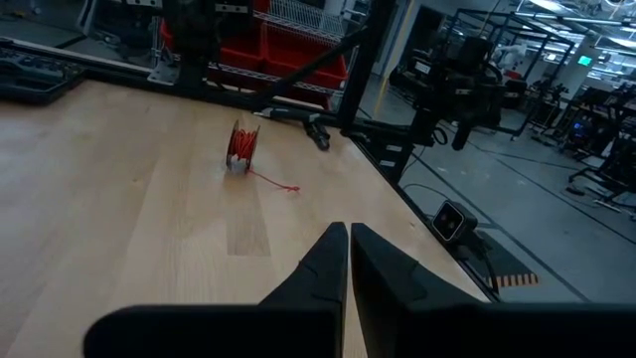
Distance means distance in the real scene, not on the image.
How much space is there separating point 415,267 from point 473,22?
5.165 m

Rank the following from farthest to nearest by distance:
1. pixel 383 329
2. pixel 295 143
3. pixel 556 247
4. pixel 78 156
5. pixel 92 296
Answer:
pixel 556 247, pixel 295 143, pixel 78 156, pixel 92 296, pixel 383 329

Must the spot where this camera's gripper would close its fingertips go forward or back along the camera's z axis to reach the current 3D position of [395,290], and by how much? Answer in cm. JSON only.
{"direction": "back", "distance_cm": 4.7}

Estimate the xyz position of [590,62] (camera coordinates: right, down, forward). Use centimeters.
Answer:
(375.1, -165.6, 440.5)

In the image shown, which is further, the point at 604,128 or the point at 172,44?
the point at 604,128

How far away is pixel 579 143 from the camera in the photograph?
4.396 metres

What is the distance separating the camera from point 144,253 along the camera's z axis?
0.294 metres

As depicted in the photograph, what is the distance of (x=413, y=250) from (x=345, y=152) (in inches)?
11.75

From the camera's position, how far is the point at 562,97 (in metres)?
4.589

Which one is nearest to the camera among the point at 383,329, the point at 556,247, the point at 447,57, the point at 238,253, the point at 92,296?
the point at 383,329

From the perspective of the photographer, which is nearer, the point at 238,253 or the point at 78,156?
the point at 238,253

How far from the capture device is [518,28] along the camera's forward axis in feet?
14.072

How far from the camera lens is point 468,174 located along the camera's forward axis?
366.3 cm

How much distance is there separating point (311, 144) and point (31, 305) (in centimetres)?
49.6

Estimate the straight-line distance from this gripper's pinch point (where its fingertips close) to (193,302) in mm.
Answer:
211

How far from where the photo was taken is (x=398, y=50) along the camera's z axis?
4054 millimetres

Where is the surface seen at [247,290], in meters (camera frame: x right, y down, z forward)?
(-0.066, 0.100, 0.294)

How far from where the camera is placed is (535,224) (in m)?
2.954

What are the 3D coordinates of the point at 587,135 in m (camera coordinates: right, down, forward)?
(3.647, -0.626, 4.329)

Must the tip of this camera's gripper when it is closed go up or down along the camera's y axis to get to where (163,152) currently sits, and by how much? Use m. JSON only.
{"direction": "up", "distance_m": 0.061}

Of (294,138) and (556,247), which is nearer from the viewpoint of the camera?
(294,138)

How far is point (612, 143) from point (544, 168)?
0.883 m

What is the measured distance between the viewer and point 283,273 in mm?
325

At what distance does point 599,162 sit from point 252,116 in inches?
213.76

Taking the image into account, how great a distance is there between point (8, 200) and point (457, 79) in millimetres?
798

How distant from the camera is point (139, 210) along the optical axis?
34.2cm

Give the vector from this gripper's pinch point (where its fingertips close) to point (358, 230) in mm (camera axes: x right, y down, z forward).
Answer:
(1, -4, -12)
